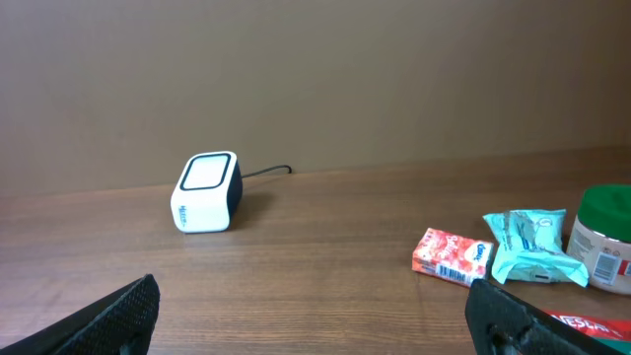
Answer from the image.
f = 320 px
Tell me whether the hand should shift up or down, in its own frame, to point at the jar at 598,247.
Down.
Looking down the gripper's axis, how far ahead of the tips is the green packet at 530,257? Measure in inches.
7 in.
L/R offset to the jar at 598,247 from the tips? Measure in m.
Right by 0.26 m.
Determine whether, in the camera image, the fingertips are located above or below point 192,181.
Below.
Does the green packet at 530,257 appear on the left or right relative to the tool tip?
Right.
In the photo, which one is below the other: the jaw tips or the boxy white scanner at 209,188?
The jaw tips.
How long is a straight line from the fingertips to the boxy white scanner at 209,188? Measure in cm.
42 cm.
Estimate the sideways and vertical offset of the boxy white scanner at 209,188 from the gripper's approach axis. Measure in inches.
Left by 6 in, down by 6 in.
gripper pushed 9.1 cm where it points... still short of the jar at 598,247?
Yes.
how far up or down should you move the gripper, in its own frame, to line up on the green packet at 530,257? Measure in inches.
Down by 5 in.
